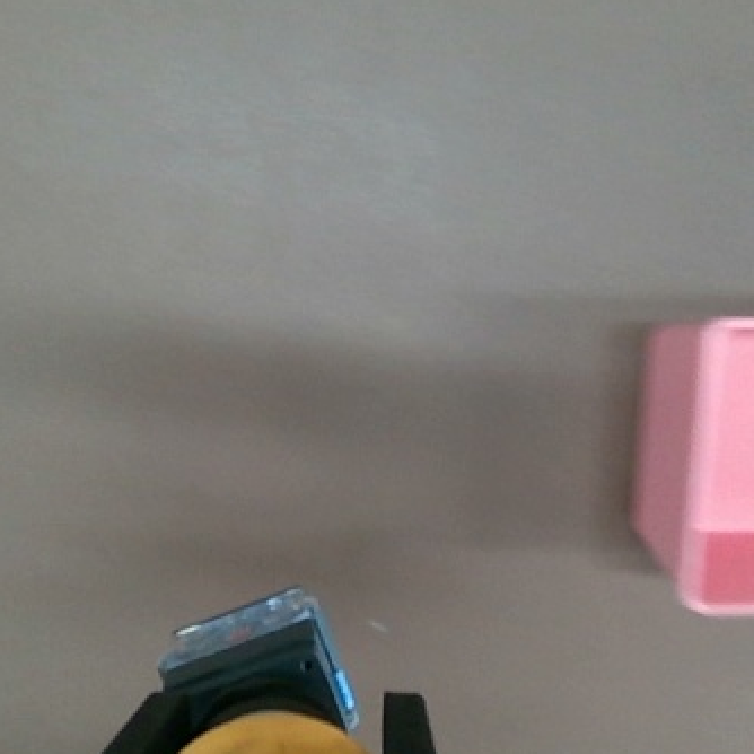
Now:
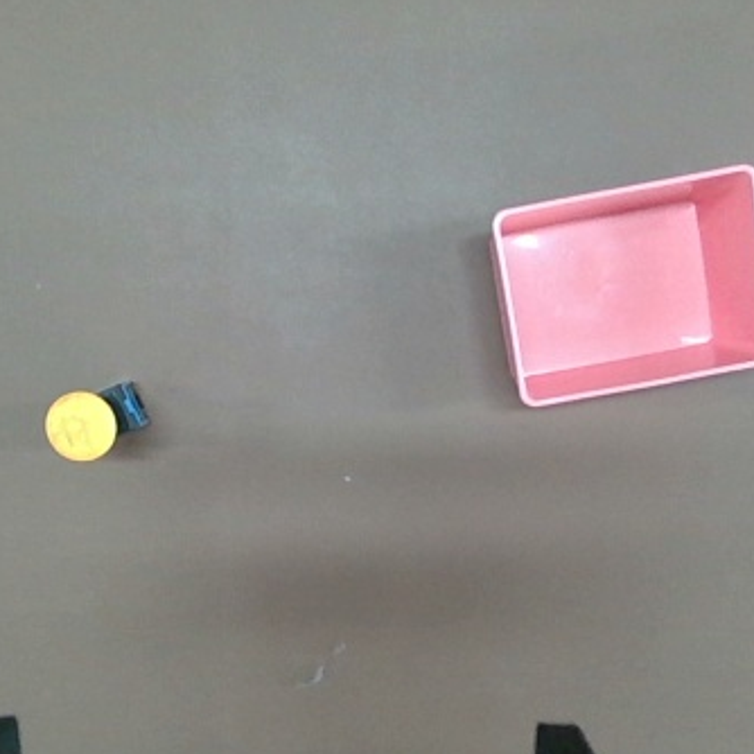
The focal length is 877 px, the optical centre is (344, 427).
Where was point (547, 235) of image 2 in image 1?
[731, 343]
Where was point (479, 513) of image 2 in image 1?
[547, 701]
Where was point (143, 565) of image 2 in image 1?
[57, 696]
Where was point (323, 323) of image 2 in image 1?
[389, 405]
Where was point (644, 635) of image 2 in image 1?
out of view
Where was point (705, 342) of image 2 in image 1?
out of view
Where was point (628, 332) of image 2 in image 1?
out of view
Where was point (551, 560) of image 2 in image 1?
out of view
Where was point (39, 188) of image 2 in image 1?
out of view
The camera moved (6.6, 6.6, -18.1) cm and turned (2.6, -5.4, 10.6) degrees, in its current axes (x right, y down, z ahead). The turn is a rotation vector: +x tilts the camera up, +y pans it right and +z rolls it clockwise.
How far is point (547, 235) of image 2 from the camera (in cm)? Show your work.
In image 1: (731, 343)
Lens distortion: small
With the camera's turn undone = (731, 343) rotated by (-2.6, 5.4, -10.6) degrees = (812, 299)
Parallax in x = 812 - 547 = 265 px
Pixels from centre = 812 - 344 = 468 px
Depth = (focal length * move right - pixels from centre * move ahead) / parallax = (877 * 6.6 - 468 * (-18.1)) / 265 = (5788.2 - (-8470.8)) / 265 = 14259 / 265 = 53.8 cm
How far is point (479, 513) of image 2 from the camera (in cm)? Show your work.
In image 1: (547, 701)
Lens distortion: small
With the camera's turn undone = (547, 701) rotated by (-2.6, 5.4, -10.6) degrees = (693, 702)
Parallax in x = 693 - 479 = 214 px
Pixels from centre = 693 - 344 = 349 px
Depth = (focal length * move right - pixels from centre * move ahead) / parallax = (877 * 6.6 - 349 * (-18.1)) / 214 = (5788.2 - (-6316.9)) / 214 = 12105.1 / 214 = 56.6 cm
